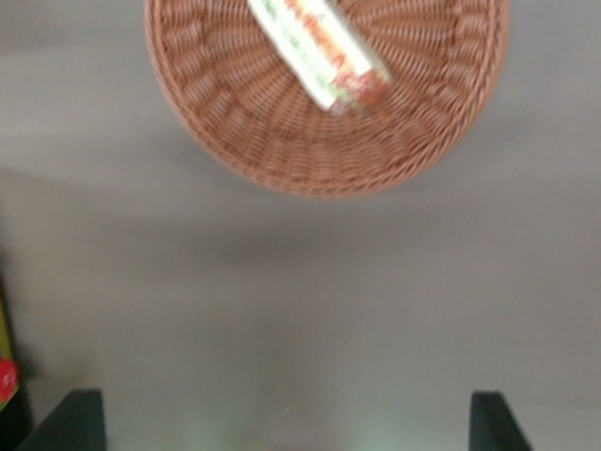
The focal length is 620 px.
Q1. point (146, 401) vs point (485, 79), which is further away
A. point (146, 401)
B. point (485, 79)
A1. A

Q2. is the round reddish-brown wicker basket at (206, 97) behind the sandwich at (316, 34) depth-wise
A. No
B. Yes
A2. B

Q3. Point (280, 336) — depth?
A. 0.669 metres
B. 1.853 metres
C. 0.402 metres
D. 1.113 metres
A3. A

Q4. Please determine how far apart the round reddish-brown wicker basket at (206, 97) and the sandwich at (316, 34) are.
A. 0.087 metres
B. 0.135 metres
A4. B

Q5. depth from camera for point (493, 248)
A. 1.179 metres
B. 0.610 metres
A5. B

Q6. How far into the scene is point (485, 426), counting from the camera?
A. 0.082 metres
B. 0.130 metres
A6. B

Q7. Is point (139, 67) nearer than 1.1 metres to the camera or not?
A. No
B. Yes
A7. B

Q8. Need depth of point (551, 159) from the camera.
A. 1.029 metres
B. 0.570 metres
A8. B

